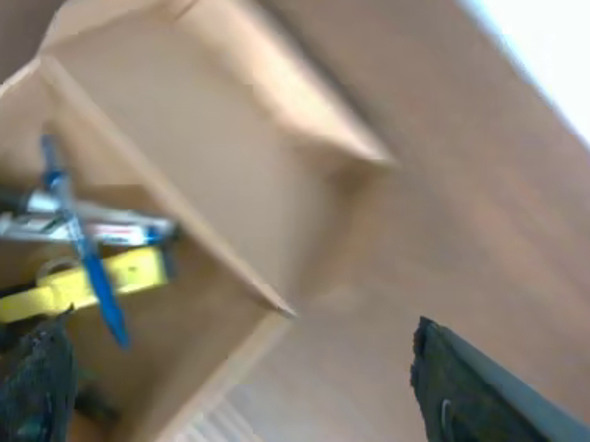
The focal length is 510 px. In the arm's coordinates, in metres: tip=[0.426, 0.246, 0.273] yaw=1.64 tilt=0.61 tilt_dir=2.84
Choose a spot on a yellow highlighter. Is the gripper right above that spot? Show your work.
Yellow highlighter: pixel (60, 292)
Where the gripper would land: (156, 264)
Gap right in the picture ≈ -0.060 m
Gap up in the picture ≈ -0.018 m
Picture right, in the arm's axes = (cos(yaw), sin(yaw)) = (cos(1.64), sin(1.64)) = (-0.069, 0.998)
Picture up, in the arm's axes = (-sin(yaw), cos(yaw)) = (-0.998, -0.069)
Move = gap right × picture right + gap up × picture up = -0.060 × (-0.069, 0.998) + (-0.018) × (-0.998, -0.069) = (0.022, -0.059) m
New position = tip + move = (0.426, 0.246) + (0.022, -0.059) = (0.448, 0.187) m
Length of the move = √(0.022² + (-0.059)²) = 0.063 m
Lined up (within 0.02 m)? 0.063 ≥ 0.02, so no
